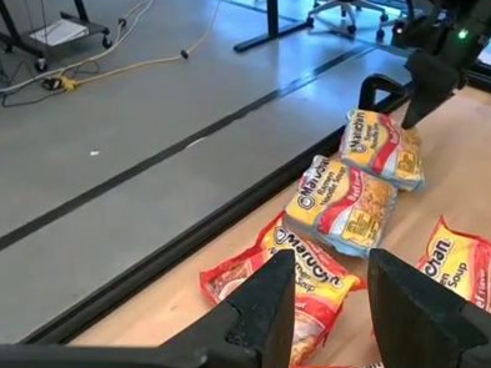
Is the crinkly red-and-yellow Maruchan packet at (486, 276)'s pixel column index in the image lower than the red Maruchan packet at (326, 282)'s? no
Of the crinkly red-and-yellow Maruchan packet at (486, 276) and the red Maruchan packet at (326, 282), how many sit further left in the photo than the red Maruchan packet at (326, 282): none or one? none
